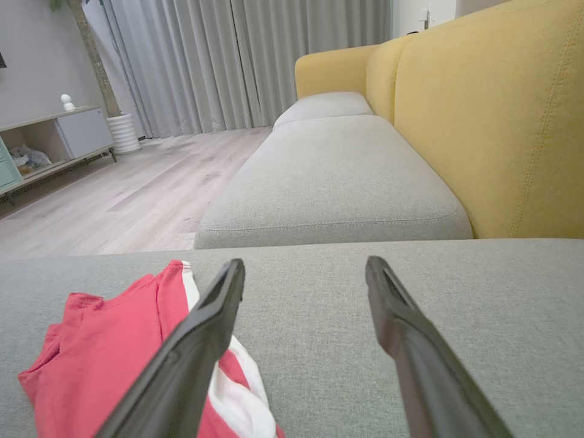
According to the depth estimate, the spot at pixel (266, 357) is 0.25 metres from the camera.
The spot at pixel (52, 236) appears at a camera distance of 1.55 metres.
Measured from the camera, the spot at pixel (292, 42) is 3.31 metres away.
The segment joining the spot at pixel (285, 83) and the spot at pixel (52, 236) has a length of 2.77 metres.
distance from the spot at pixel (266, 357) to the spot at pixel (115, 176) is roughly 2.65 metres
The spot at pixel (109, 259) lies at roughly 0.47 metres from the camera.
